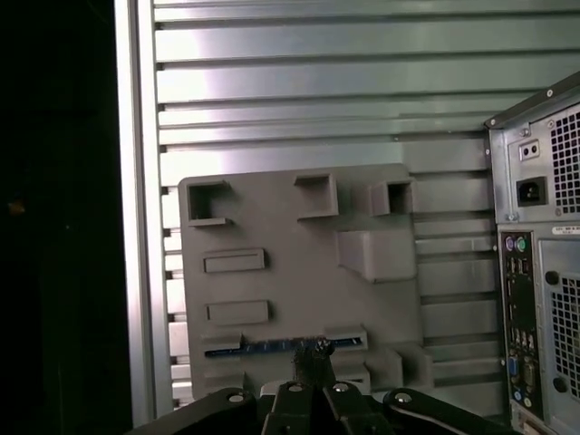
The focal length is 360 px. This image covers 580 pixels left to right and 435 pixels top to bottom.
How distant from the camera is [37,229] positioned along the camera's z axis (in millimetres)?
1125

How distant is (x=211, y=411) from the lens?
98 mm

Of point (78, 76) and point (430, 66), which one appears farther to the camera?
point (78, 76)

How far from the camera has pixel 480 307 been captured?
34.3 centimetres

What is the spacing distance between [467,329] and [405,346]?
0.218 ft

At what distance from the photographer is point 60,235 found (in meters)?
1.13

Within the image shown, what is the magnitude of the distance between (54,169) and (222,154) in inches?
41.30

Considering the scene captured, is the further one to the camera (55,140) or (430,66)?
(55,140)

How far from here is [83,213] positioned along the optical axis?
1129 millimetres

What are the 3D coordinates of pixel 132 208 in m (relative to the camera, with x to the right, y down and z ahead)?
(-0.145, -0.013, 0.333)

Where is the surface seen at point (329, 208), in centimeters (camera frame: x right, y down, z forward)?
(3.4, -1.1, 30.1)

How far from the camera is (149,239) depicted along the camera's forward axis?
1.098ft

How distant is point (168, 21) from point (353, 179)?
0.769ft

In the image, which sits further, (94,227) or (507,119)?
(94,227)

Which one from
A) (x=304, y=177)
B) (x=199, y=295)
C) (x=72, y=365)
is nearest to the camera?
(x=304, y=177)

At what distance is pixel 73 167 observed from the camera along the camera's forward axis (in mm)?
1131

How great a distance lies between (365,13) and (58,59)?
117.8 centimetres

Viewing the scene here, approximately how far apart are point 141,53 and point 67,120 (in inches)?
38.93

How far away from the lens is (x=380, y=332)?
1.091 feet

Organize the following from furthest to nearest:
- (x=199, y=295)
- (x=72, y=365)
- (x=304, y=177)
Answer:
1. (x=72, y=365)
2. (x=199, y=295)
3. (x=304, y=177)

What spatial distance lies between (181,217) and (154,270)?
56 millimetres

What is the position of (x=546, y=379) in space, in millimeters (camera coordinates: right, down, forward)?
(205, 125, 283)

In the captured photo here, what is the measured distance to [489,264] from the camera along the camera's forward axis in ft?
1.13
